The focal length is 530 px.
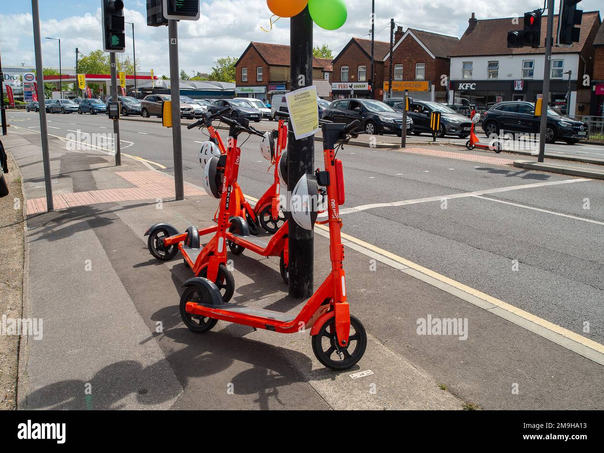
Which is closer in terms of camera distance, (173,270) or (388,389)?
(388,389)

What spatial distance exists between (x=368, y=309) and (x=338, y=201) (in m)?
1.45

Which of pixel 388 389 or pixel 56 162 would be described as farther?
pixel 56 162

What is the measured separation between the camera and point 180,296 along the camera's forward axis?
5.18 meters

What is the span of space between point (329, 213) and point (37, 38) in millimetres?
6474

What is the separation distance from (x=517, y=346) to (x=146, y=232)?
13.4ft

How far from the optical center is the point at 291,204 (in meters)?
3.90

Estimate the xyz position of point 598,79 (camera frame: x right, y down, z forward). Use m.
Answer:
(21.89, -10.87, 39.52)

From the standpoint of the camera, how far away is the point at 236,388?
3.50 m

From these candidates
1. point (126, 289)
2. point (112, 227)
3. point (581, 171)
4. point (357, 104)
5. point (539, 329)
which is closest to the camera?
point (539, 329)

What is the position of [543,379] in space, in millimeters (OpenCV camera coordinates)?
(1630, 1034, 3609)

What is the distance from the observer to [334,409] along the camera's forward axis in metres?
3.24

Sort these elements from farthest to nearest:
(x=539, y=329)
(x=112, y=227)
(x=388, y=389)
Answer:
(x=112, y=227) → (x=539, y=329) → (x=388, y=389)

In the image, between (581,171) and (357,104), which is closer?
(581,171)

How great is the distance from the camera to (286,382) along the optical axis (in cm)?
356

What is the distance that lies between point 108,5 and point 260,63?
189ft

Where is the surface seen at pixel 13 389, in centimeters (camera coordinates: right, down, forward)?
(-194, 110, 359)

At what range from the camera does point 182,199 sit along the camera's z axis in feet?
30.7

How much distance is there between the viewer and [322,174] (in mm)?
3629

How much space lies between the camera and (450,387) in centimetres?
351

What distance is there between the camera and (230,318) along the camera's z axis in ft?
13.4

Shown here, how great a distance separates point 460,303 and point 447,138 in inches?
820
